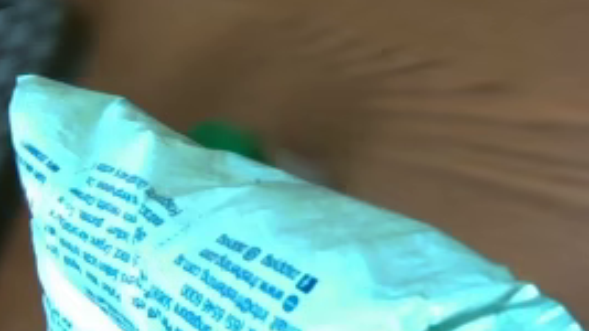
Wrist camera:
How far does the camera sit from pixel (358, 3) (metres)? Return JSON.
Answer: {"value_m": 0.468}
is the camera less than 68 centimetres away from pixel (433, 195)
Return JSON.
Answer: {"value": true}
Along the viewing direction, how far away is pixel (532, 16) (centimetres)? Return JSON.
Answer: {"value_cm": 38.1}
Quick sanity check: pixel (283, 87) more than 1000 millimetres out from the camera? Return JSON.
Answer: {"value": false}
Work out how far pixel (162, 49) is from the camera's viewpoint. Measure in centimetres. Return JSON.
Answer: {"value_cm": 59.3}
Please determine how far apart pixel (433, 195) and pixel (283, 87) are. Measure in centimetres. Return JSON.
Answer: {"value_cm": 14.9}
